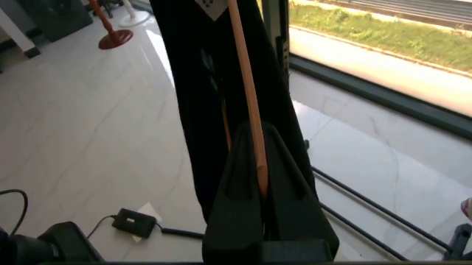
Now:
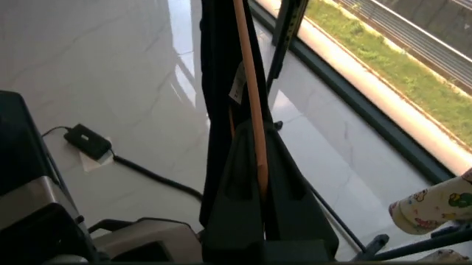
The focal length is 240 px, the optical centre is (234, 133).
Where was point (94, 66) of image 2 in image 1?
[118, 149]
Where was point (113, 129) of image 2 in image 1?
[153, 203]
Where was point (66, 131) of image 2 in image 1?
[112, 219]
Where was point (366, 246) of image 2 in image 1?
[448, 242]
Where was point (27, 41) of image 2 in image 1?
[56, 147]
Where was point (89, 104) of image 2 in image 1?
[124, 186]
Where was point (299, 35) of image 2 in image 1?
[291, 49]
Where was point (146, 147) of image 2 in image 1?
[188, 210]
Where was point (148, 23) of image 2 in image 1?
[152, 92]
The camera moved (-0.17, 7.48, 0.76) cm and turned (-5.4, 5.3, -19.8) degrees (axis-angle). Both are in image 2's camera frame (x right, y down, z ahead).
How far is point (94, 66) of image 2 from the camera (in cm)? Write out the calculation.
In image 1: (118, 149)
Lens distortion: small
With the camera's turn undone = (118, 149) rotated by (5.4, -5.3, 19.8) degrees = (94, 81)
Disparity in y = 81 - 66 = 15 px
Pixels from centre = 81 - 133 = -52 px
Depth = (focal length · move down - pixels from centre · move ahead) / disparity = (240 · 7.48 - (-52) · 0.76) / 15 = (1795.2 - (-39.52)) / 15 = 1834.72 / 15 = 122.3 cm
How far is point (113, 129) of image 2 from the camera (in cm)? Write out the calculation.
In image 1: (153, 203)
Lens distortion: small
With the camera's turn undone = (153, 203) rotated by (5.4, -5.3, 19.8) degrees = (114, 146)
Disparity in y = 146 - 129 = 17 px
Pixels from centre = 146 - 133 = 13 px
Depth = (focal length · move down - pixels from centre · move ahead) / disparity = (240 · 7.48 - 13 · 0.76) / 17 = (1795.2 - 9.88) / 17 = 1785.32 / 17 = 105.0 cm
